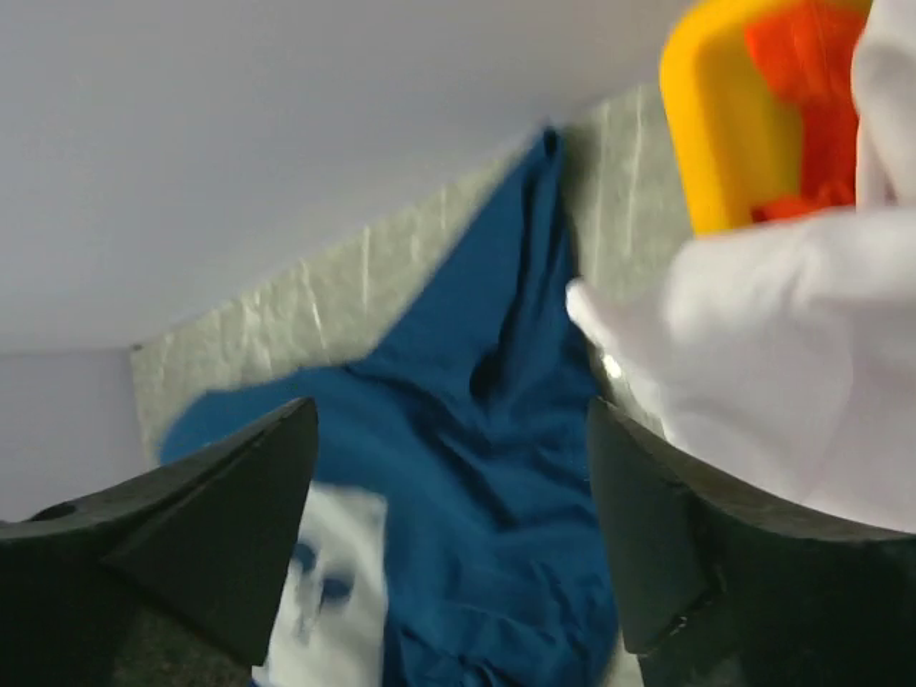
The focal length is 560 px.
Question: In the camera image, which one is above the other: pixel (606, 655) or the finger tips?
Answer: the finger tips

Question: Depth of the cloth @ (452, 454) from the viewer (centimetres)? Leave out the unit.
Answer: 33.9

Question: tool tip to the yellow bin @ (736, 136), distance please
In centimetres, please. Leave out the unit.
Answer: 12.3

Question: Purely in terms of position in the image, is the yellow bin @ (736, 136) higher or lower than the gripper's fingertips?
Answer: higher

